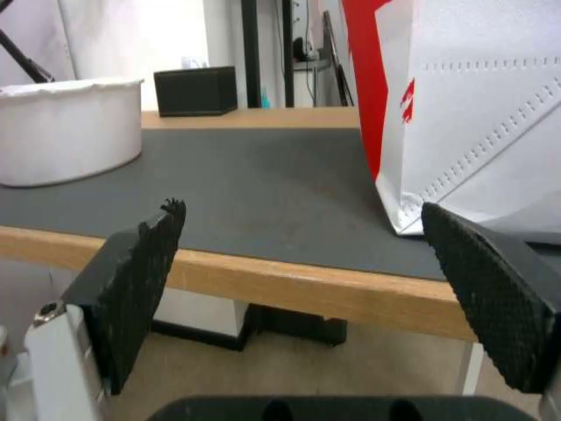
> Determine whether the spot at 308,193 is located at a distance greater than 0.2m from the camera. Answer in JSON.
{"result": true}
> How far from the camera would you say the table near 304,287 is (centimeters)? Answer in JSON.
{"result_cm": 22.6}
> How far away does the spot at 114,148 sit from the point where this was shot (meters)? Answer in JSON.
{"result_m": 0.431}
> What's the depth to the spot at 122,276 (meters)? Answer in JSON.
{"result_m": 0.082}
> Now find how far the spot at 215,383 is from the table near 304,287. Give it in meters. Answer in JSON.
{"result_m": 1.007}
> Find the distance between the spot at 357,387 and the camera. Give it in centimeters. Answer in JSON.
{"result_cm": 103.5}
